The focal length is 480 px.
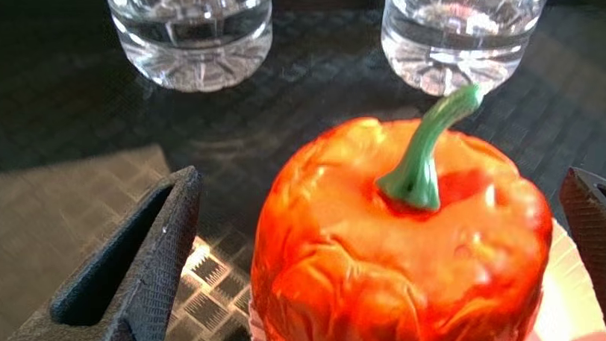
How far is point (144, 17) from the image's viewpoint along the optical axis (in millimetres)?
215

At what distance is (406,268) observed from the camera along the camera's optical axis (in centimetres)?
9.8

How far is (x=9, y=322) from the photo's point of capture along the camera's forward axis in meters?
0.168

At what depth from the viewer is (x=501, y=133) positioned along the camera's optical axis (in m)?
0.223

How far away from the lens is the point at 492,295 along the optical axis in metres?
0.096

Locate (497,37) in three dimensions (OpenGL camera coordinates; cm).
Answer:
(9.1, 6.2, -22.1)

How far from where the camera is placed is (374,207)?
10.9cm

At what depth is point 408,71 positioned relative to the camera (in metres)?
0.246

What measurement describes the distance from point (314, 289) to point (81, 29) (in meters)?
0.227

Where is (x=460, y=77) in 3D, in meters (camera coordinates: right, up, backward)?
(0.077, 0.045, -0.233)

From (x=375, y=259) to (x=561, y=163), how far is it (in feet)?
0.505

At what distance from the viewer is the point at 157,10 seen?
0.698 feet

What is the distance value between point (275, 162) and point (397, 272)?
12.4 centimetres
